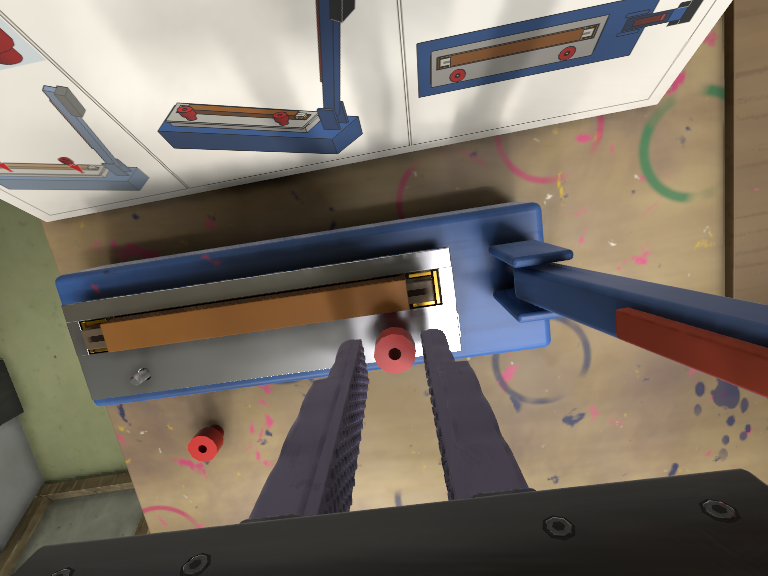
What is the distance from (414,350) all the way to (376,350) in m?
0.020

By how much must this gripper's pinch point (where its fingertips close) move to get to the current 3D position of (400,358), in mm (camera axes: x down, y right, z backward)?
(2, 3, -4)

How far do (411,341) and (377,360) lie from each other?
20mm

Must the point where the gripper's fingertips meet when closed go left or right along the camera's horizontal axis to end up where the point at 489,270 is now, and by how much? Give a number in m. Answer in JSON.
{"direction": "right", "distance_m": 0.057}

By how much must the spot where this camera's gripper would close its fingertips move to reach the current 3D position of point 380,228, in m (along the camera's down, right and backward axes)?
(-0.070, -0.007, -0.031)

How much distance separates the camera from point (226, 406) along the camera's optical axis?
317 mm

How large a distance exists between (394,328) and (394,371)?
0.074 feet

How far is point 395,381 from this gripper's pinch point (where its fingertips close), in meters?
0.110

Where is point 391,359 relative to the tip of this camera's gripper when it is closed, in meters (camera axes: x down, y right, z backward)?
(0.002, -0.001, -0.004)

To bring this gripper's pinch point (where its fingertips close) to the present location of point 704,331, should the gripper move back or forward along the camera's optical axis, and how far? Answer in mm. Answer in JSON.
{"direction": "back", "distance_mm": 102}

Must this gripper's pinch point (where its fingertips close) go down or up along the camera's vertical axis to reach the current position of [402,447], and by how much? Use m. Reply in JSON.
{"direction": "down", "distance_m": 0.092}

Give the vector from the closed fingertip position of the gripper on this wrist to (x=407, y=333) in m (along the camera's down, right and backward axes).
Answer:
(-0.011, 0.007, -0.010)

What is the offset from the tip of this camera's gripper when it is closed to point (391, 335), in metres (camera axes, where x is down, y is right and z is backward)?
(-0.011, -0.001, -0.001)

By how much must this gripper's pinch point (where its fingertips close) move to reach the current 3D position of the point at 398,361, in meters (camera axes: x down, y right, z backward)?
(0.003, 0.002, -0.004)

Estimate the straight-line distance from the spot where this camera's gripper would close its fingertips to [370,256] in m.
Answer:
0.065

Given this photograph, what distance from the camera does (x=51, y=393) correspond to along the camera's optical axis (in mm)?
1320

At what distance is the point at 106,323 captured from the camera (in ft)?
0.736

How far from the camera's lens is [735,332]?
0.098m

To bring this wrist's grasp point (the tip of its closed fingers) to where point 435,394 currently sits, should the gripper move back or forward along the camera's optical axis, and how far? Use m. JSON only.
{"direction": "back", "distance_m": 0.071}

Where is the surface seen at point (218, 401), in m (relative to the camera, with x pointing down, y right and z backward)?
(0.089, -0.130, -0.317)
